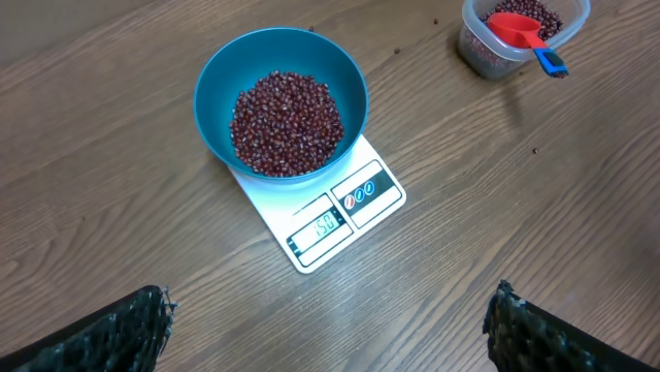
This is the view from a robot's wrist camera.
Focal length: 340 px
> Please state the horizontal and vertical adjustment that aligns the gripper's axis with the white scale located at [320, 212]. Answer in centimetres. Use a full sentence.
To line the gripper up with the white scale located at [320, 212] in its own frame, it should move 1.2 cm left and 11.8 cm down.
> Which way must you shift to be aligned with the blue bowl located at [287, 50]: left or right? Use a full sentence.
For alignment with the blue bowl located at [287, 50], the direction of travel is left.
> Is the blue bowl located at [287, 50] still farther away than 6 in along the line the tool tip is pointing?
yep
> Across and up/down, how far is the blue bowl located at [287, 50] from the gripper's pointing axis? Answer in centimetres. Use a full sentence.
Aligning the claw with the blue bowl located at [287, 50] in gripper coordinates takes 4.9 cm left and 4.6 cm up.
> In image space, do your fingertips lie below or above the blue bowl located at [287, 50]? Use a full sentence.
In the photo, the fingertips are below the blue bowl located at [287, 50].
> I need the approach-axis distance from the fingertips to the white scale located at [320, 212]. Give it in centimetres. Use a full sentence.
For the fingertips to be even with the white scale located at [320, 212], the arm must advance 25.4 cm.
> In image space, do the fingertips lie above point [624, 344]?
Yep.
